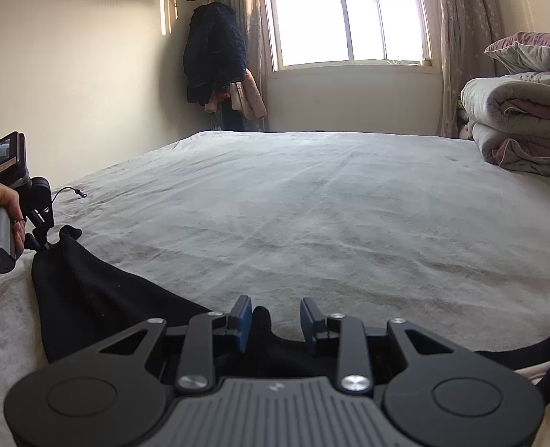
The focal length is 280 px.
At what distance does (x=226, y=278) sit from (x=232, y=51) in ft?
7.294

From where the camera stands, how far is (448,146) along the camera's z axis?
33.59 inches

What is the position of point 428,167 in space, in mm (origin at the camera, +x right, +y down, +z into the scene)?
(364, -136, 577)

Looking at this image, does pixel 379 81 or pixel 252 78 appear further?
pixel 252 78

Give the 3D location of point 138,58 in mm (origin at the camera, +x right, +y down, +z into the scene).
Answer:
(-1043, -1277, 1661)

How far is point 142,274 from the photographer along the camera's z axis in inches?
10.55

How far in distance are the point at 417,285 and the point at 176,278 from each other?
226mm

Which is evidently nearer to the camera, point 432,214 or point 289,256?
point 289,256

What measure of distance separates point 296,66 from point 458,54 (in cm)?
139.4

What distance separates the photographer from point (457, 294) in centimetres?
19.4

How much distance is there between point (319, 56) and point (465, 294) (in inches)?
98.98

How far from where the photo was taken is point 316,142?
3.227 feet

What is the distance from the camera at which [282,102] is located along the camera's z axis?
2.336 m

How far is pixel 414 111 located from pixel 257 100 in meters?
1.329

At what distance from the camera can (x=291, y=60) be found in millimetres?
2255

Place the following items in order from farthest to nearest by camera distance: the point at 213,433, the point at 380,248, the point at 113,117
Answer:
the point at 113,117 → the point at 380,248 → the point at 213,433

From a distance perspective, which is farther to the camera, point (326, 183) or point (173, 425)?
point (326, 183)

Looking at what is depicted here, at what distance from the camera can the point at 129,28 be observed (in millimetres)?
1499

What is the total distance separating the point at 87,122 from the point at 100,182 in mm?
1029

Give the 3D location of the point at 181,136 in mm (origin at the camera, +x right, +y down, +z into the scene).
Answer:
(-815, -764, 2246)

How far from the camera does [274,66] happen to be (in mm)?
2240

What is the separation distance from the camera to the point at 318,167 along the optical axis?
608 mm

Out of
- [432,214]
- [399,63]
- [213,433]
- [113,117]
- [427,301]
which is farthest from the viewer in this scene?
[399,63]
